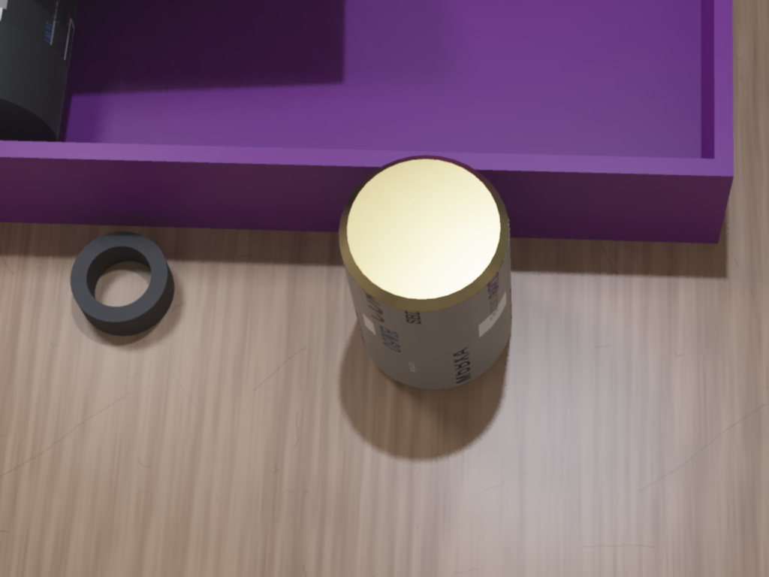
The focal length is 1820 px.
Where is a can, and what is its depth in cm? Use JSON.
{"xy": [429, 270], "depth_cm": 77.5}
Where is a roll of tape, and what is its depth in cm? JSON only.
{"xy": [108, 257], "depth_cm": 89.9}
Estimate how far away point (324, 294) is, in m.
0.89
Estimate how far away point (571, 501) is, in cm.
84.5
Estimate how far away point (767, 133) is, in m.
0.91
